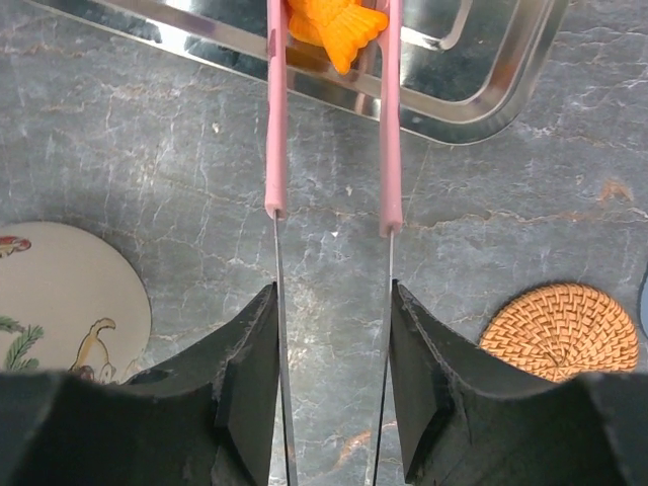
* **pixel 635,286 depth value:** 10 inches
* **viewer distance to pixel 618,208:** 9 inches
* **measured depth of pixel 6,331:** 6 inches
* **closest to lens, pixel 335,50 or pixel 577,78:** pixel 335,50
